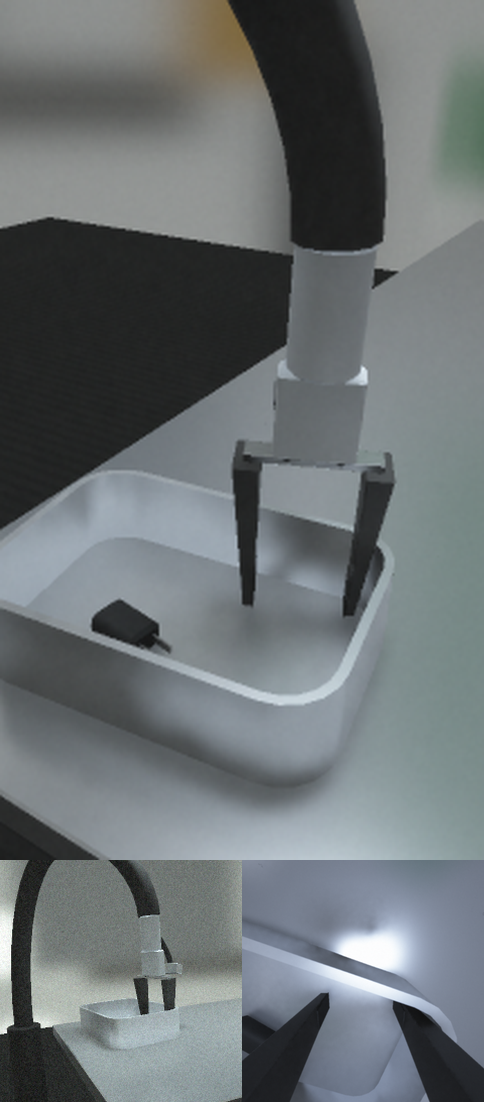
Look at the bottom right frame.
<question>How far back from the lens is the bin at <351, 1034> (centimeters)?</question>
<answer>15.6 centimeters</answer>
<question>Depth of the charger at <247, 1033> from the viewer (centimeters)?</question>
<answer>13.6 centimeters</answer>
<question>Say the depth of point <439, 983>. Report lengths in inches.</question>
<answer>5.6 inches</answer>
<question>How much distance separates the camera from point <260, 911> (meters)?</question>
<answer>0.125 meters</answer>
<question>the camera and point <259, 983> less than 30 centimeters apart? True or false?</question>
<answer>true</answer>
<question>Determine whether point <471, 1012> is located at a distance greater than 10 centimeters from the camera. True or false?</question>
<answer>true</answer>
